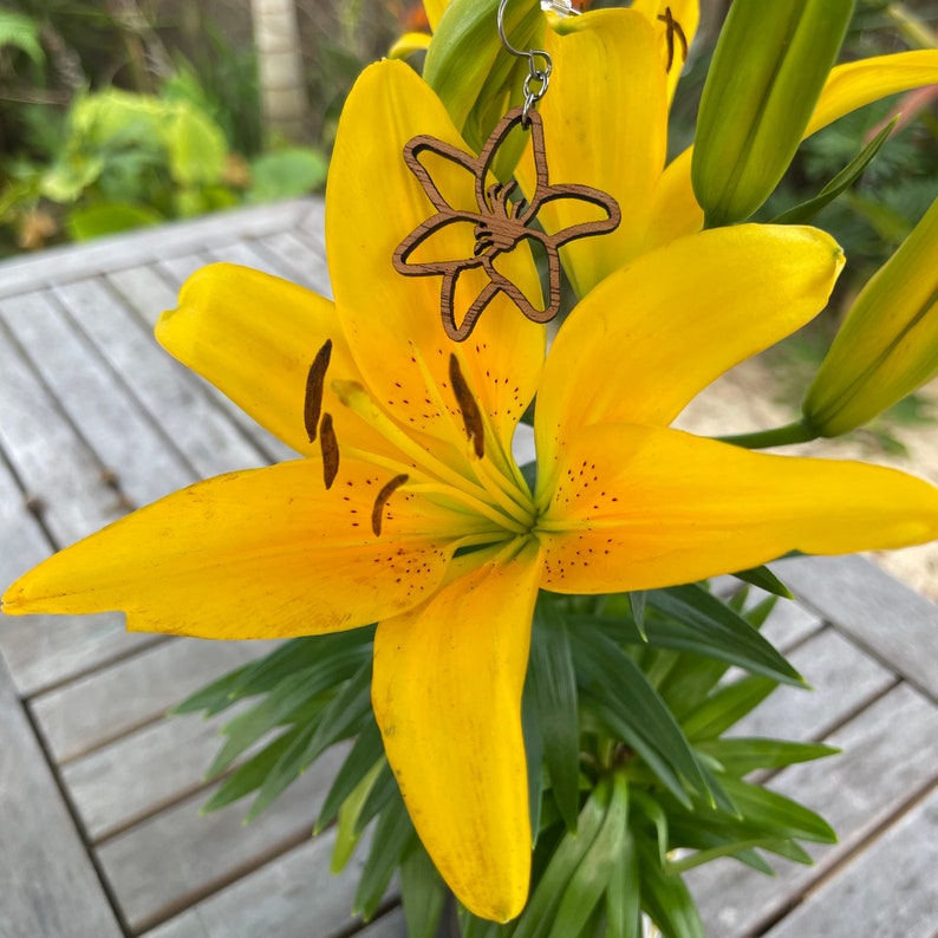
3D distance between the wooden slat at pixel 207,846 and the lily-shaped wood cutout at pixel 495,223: 11 in
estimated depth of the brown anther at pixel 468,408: 10 in
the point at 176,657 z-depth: 21 in
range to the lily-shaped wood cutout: 10 in
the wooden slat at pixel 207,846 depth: 18 in
